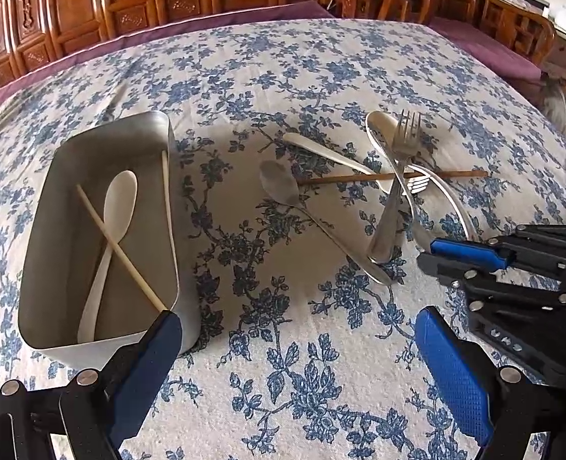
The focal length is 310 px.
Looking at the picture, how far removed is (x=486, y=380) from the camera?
0.208 ft

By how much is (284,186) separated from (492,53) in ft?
3.495

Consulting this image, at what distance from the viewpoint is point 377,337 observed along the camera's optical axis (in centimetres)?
19.2

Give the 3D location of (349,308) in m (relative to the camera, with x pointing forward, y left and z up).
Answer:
(0.205, -0.046, -0.054)

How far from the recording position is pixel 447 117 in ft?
1.134

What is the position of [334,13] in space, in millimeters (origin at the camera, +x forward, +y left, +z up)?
(940, -180, 804)

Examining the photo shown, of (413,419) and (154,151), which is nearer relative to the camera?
(413,419)

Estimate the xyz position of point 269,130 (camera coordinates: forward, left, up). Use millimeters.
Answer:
(320, 15, 106)

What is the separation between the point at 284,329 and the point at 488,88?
1.723 ft

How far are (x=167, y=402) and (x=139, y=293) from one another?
83 millimetres

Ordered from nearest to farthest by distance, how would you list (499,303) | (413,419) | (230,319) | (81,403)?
(81,403) → (499,303) → (413,419) → (230,319)

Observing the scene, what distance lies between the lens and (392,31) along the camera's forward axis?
0.554m

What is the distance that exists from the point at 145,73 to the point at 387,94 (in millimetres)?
384

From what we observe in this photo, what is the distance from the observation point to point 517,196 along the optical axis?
26.6 centimetres

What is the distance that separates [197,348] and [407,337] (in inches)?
5.56

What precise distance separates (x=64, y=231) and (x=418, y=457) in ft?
1.057

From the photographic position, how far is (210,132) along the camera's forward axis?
320 millimetres

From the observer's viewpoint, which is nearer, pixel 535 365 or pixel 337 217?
pixel 535 365

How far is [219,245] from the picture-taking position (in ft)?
0.777

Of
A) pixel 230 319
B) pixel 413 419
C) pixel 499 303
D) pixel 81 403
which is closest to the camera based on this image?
pixel 81 403

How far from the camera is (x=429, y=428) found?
0.151 m

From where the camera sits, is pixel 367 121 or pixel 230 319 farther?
pixel 367 121

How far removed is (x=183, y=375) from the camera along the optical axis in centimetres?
17.8
